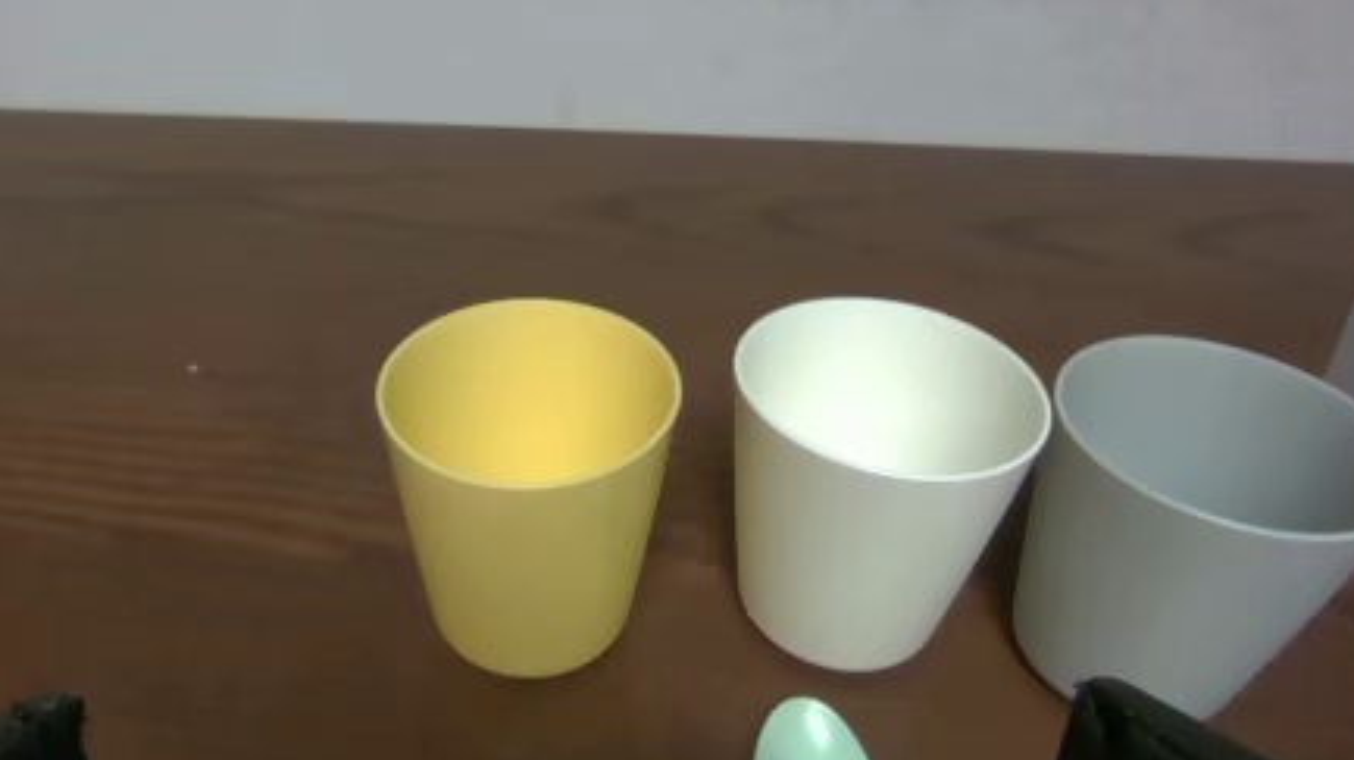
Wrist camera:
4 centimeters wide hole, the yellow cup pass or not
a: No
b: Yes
a
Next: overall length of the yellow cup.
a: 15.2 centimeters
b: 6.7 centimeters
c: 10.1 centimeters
c
